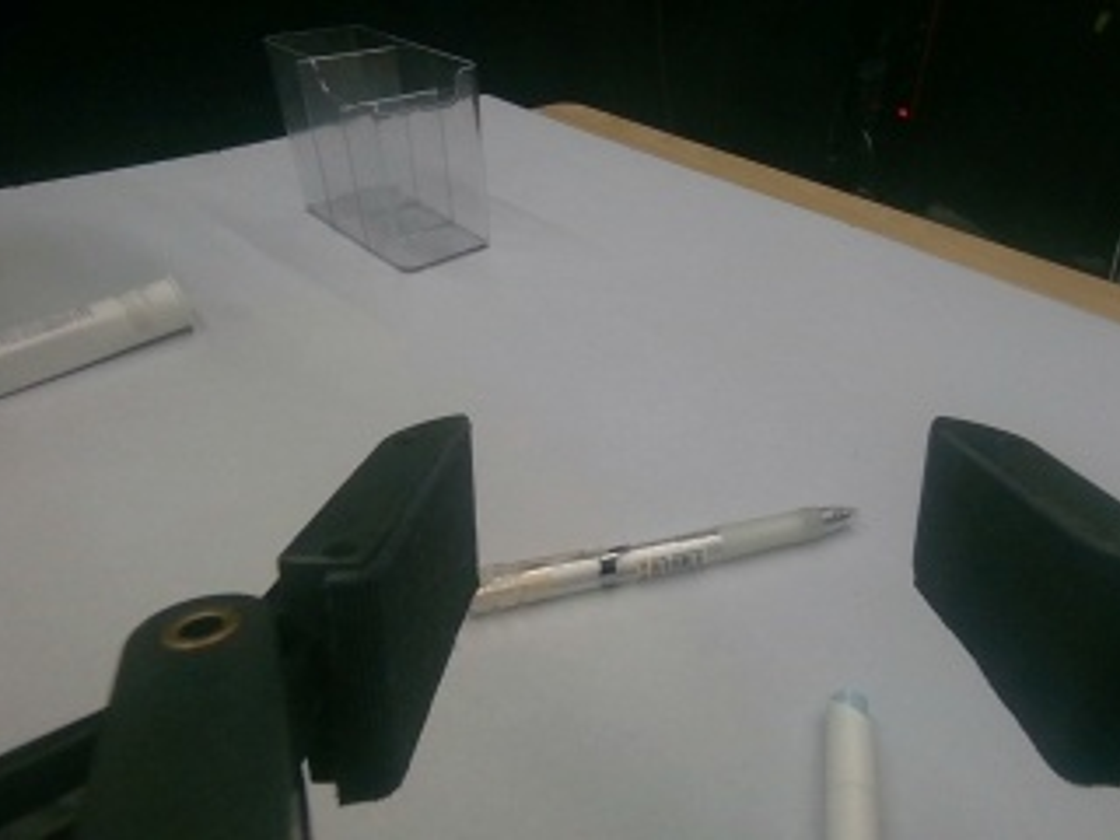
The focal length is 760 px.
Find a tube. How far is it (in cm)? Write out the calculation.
Pixel: (68, 344)
Edge pixels: (56, 316), (74, 369)
Size in the image = sqrt((74 - 56)^2 + (369 - 316)^2) = 56 px
True size ≈ 2.4 cm
Depth = focal length * true size / size in the image = 760 * 2.4 / 56 = 32.6 cm
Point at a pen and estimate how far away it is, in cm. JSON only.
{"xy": [663, 558], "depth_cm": 25.3}
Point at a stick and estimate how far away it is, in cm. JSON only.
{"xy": [845, 771], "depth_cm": 19.0}
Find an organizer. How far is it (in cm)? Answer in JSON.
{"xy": [383, 148], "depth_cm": 39.5}
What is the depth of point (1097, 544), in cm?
7.0
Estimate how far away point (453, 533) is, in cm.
8.5
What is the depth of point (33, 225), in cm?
45.7
